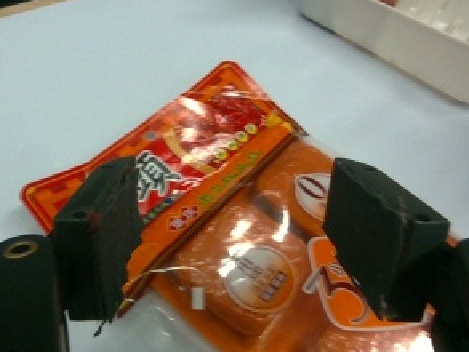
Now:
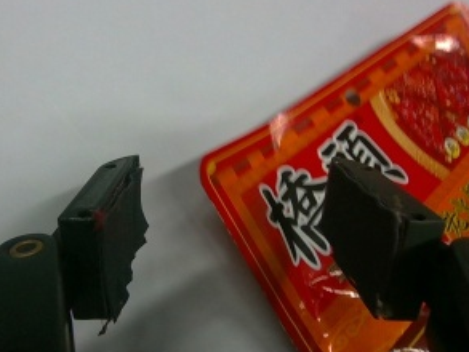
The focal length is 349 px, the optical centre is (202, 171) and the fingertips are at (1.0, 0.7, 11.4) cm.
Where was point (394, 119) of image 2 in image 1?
[179, 143]
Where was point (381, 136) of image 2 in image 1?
[168, 156]
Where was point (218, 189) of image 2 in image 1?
[33, 201]
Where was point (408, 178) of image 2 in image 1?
[183, 178]
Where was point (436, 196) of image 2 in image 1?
[203, 185]
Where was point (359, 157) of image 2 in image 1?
[148, 171]
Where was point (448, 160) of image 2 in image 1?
[216, 162]
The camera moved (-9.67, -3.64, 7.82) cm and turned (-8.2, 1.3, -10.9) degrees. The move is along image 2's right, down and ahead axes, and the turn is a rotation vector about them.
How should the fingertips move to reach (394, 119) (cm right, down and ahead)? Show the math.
Match in image 1: (179, 143)
Lens distortion: small
Corrected for the turn = (179, 143) rotated by (8.2, -1.3, 10.9) degrees = (181, 87)
Disparity in x = 181 − 394 = -213 px
Pixels from centre = 181 − 202 = -21 px
Depth = (focal length × move right − pixels from centre × move ahead) / disparity = (349 × (-9.67) − (-21) × 7.82) / (-213) = (-3374.83 − (-164.22)) / (-213) = -3210.61 / (-213) = 15.1 cm
Right of the camera = (x − centre x) × depth / focal length = (394 − 202) × 15.1 / 349 = 8.3 cm
Down from the camera = (y − centre y) × depth / focal length = (119 − 171) × 15.1 / 349 = -2.2 cm
From the fingertips = (right, down, depth) − fingertips = (8.3, -2.2, 15.1) − (1.0, 0.7, 11.4) = (7.3, -2.9, 3.7) cm
Is that point where the fingertips would close? no
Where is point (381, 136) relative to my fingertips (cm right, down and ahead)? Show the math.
Match in image 1: (168, 156)
Lens distortion: small
Corrected for the turn = (168, 156) rotated by (8.2, -1.3, 10.9) degrees = (168, 98)
Disparity in x = 168 − 381 = -213 px
Pixels from centre = 168 − 202 = -34 px
Depth = (focal length × move right − pixels from centre × move ahead) / disparity = (349 × (-9.67) − (-34) × 7.82) / (-213) = (-3374.83 − (-265.88)) / (-213) = -3108.95 / (-213) = 14.6 cm
Right of the camera = (x − centre x) × depth / focal length = (381 − 202) × 14.6 / 349 = 7.5 cm
Down from the camera = (y − centre y) × depth / focal length = (136 − 171) × 14.6 / 349 = -1.5 cm
From the fingertips = (right, down, depth) − fingertips = (7.5, -1.5, 14.6) − (1.0, 0.7, 11.4) = (6.5, -2.2, 3.2) cm
Is that point where the fingertips would close? no
